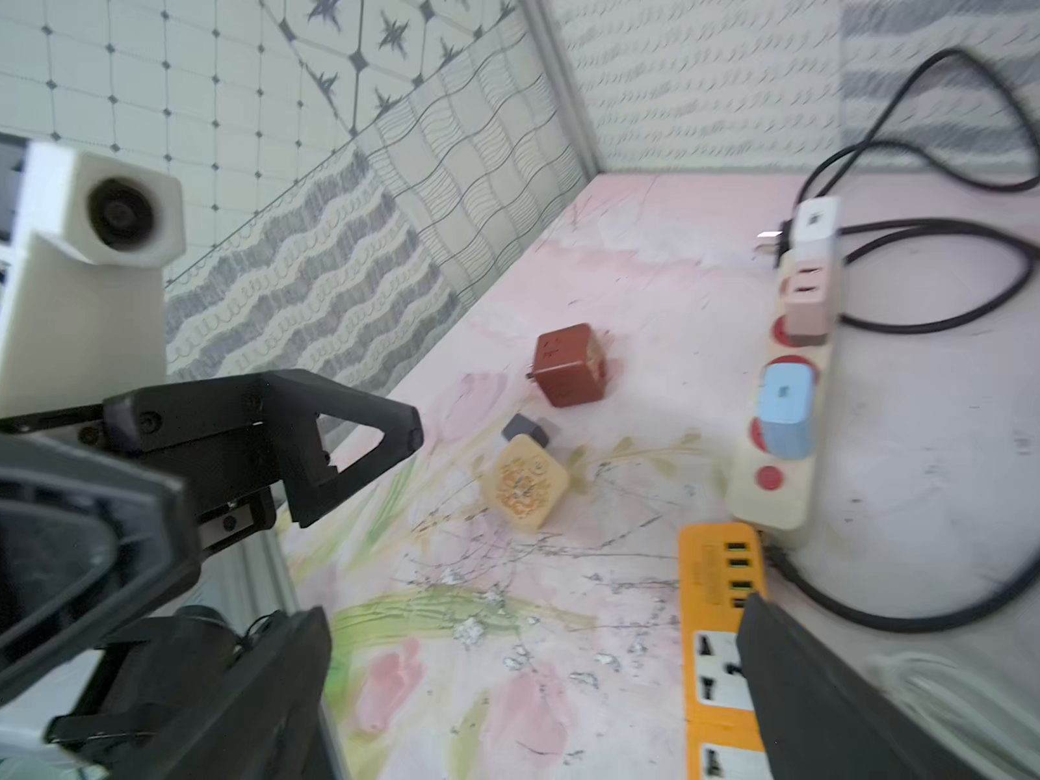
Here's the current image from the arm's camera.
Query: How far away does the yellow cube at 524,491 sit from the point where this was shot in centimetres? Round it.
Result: 34
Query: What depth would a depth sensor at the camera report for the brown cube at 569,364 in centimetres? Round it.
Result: 41
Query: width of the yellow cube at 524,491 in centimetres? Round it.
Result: 6
